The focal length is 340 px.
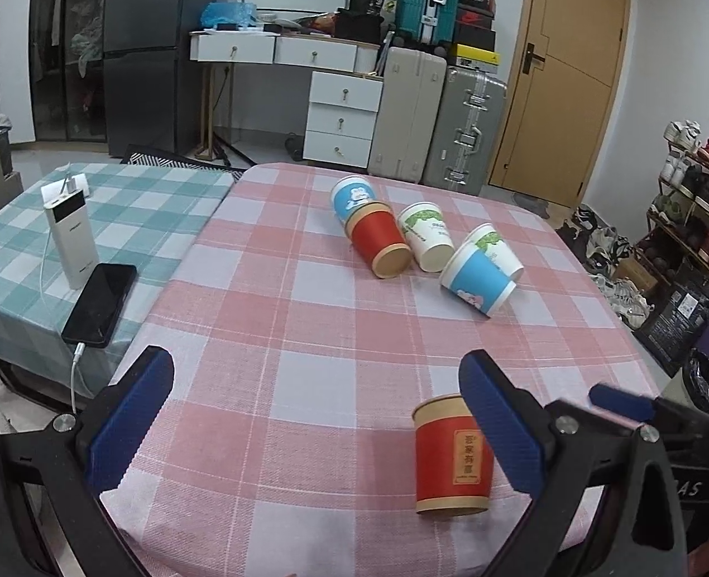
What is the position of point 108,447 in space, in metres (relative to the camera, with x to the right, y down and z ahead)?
(-0.059, 0.042, 0.062)

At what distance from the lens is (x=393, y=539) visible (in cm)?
20.5

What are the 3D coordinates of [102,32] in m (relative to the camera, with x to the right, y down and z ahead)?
(-1.350, -1.374, 1.087)

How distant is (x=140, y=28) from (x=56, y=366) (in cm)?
175.0

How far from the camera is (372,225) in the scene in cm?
43.4

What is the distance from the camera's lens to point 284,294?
386mm

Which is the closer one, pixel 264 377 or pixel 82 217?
pixel 264 377

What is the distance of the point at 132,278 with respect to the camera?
17.83 inches

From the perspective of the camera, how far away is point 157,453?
214mm

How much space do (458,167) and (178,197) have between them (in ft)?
4.765

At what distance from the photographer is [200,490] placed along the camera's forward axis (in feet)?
0.669

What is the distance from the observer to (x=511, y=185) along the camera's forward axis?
2294 mm

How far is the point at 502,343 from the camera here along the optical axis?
0.391 m

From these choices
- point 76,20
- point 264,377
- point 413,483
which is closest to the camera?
point 413,483

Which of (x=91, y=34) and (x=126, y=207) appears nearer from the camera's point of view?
(x=126, y=207)

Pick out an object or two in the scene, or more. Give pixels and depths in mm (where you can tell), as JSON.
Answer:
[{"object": "power bank", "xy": [68, 238], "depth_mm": 366}, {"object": "shoe rack", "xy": [704, 202]}, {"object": "phone", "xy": [101, 303], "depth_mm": 395}, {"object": "red paper cup", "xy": [453, 456], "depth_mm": 213}, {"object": "pink checked table", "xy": [302, 336], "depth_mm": 345}, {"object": "green checked cloth", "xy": [129, 213], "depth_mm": 593}]

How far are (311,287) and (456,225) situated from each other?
0.339 meters

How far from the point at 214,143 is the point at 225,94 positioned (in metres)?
0.339
